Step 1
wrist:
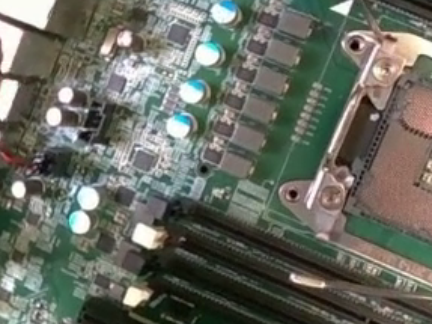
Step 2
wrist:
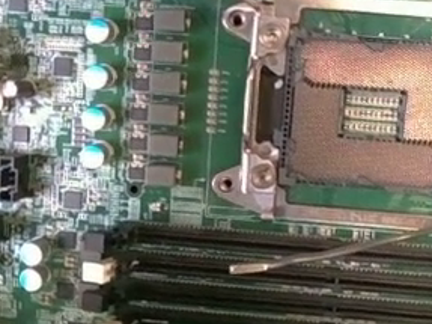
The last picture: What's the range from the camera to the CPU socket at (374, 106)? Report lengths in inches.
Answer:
7.7 in
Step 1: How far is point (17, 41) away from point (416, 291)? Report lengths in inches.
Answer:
6.2 in
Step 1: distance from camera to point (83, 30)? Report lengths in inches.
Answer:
8.6 in
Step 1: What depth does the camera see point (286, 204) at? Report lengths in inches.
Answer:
8.1 in
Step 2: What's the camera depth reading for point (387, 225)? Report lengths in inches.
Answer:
7.9 in
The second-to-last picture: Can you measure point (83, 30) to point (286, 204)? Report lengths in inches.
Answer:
3.8 in
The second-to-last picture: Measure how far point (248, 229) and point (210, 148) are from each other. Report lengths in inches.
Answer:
1.3 in
